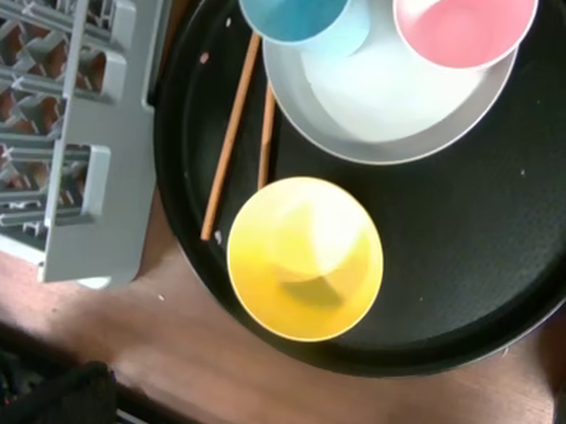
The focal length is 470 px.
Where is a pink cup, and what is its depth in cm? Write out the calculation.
Pixel: (463, 2)
Opposite edges: (394, 15), (533, 15)
Size in the image = 533 - 394 = 139 px
True size ~ 7.5 cm
Distance = focal length * true size / size in the image = 470 * 7.5 / 139 = 25.4 cm
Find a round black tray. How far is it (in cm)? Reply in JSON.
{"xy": [496, 214], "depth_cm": 34.5}
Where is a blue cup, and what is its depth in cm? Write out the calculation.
Pixel: (304, 6)
Opposite edges: (241, 8), (367, 8)
Size in the image = 367 - 241 = 126 px
True size ~ 8.1 cm
Distance = focal length * true size / size in the image = 470 * 8.1 / 126 = 30.2 cm
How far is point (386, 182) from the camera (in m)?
0.367
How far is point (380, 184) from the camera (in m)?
0.368
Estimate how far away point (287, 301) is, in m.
0.377
